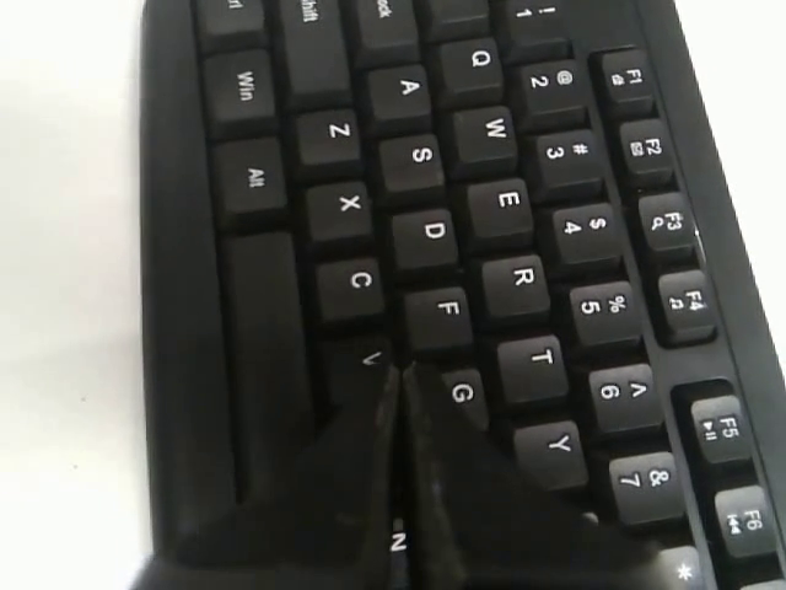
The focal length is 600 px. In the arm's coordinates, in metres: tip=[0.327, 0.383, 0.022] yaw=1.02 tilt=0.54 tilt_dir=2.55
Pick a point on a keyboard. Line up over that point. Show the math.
Keyboard: at (475, 189)
Spot straight below the gripper: (396, 434)
Offset right in the image: about 0.019 m
Offset up in the image: about 0.057 m
Image right, in the arm's axes = (cos(yaw), sin(yaw)) = (cos(1.02), sin(1.02)) = (0.523, 0.852)
Image up, in the arm's axes = (-sin(yaw), cos(yaw)) = (-0.852, 0.523)
Move = offset right * image right + offset up * image up = 0.019 * (0.523, 0.852) + 0.057 * (-0.852, 0.523) = (-0.039, 0.046) m
Goal = tip + move = (0.327, 0.383) + (-0.039, 0.046) = (0.288, 0.429) m
Distance to move = sqrt((-0.039)^2 + 0.046^2) = 0.060 m
Lined up already (within 0.02 m)? 0.060 >= 0.02, so no
